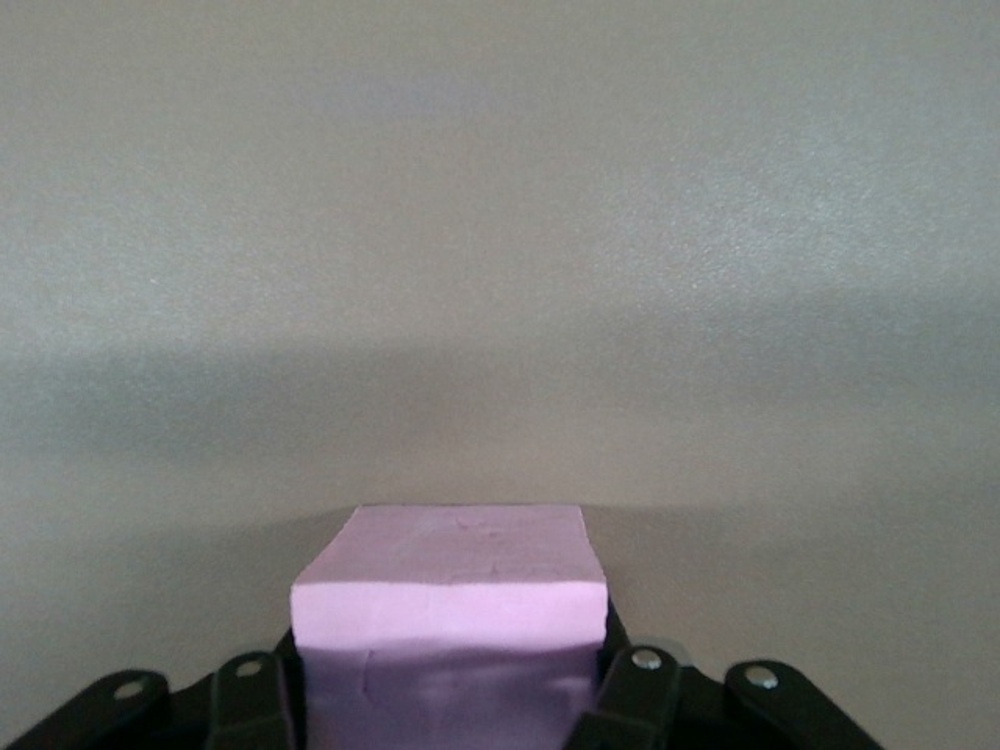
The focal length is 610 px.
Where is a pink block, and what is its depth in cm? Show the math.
Location: (449, 621)
Edge pixels: (292, 628), (603, 628)
Apparent size = 603 − 292 = 311 px
Actual size ≈ 6.0 cm
Depth = focal length × actual size ÷ apparent size = 610 × 6.0 ÷ 311 = 11.8 cm
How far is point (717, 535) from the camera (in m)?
0.17
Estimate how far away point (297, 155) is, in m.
0.16
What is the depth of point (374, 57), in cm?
16.1
